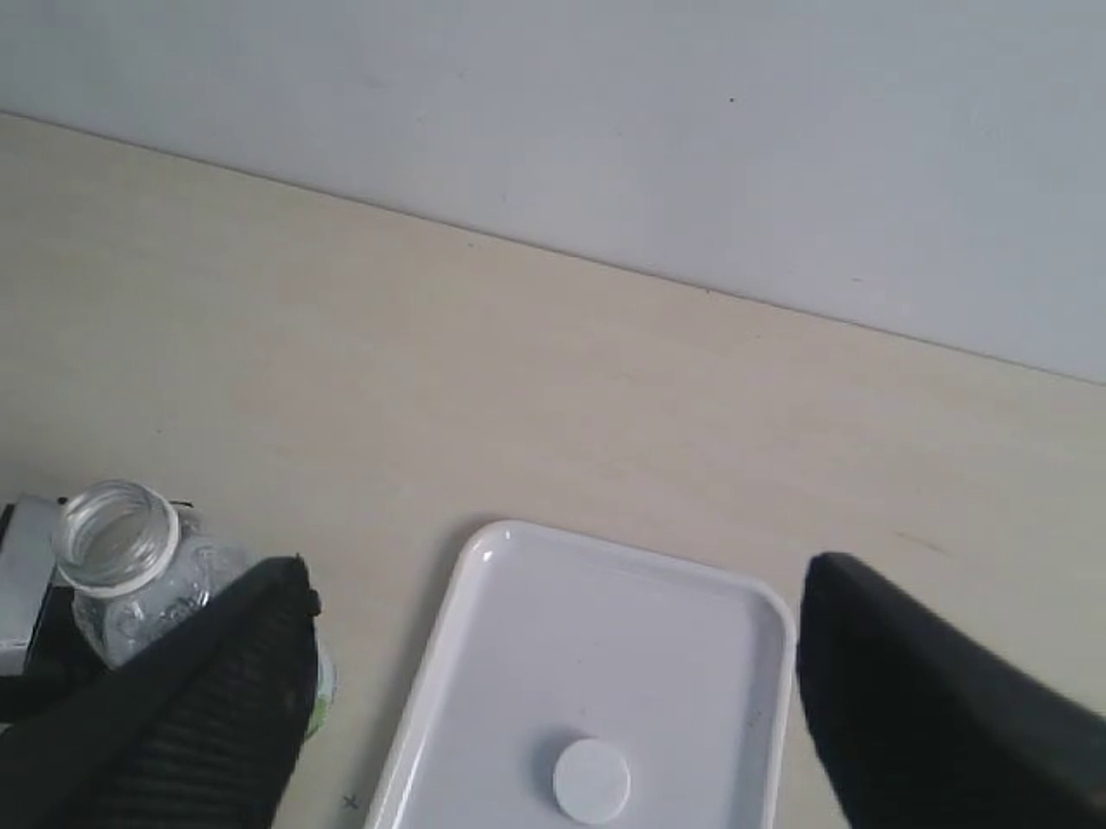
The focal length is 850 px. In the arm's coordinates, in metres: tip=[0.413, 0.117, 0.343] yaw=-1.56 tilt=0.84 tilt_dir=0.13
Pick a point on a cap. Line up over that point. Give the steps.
Cap: pixel (591, 783)
Where the gripper would land: (626, 772)
Gap right in the picture ≈ -0.018 m
Gap up in the picture ≈ -0.005 m
Picture right, in the arm's axes = (cos(yaw), sin(yaw)) = (cos(-1.56), sin(-1.56)) = (0.011, -1.000)
Picture up, in the arm's axes = (-sin(yaw), cos(yaw)) = (1.000, 0.011)
Move = gap right × picture right + gap up × picture up = -0.018 × (0.011, -1.000) + (-0.005) × (1.000, 0.011) = (-0.005, 0.018) m
Goal = tip + move = (0.413, 0.117) + (-0.005, 0.018) = (0.408, 0.135) m
Length of the move = √((-0.005)² + 0.018²) = 0.019 m
Lined up before the move (within 0.02 m)? 0.019 < 0.02, so yes
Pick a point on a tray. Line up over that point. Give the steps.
Tray: pixel (657, 631)
Where the gripper would land: (626, 772)
Gap right in the picture ≈ 0.020 m
Gap up in the picture ≈ 0.074 m
Picture right, in the arm's axes = (cos(yaw), sin(yaw)) = (cos(-1.56), sin(-1.56)) = (0.011, -1.000)
Picture up, in the arm's axes = (-sin(yaw), cos(yaw)) = (1.000, 0.011)
Move = gap right × picture right + gap up × picture up = 0.020 × (0.011, -1.000) + 0.074 × (1.000, 0.011) = (0.074, -0.019) m
Goal = tip + move = (0.413, 0.117) + (0.074, -0.019) = (0.487, 0.098) m
Length of the move = √(0.074² + (-0.019)²) = 0.076 m
Lined up before the move (within 0.02 m)? 0.076 ≥ 0.02, so no
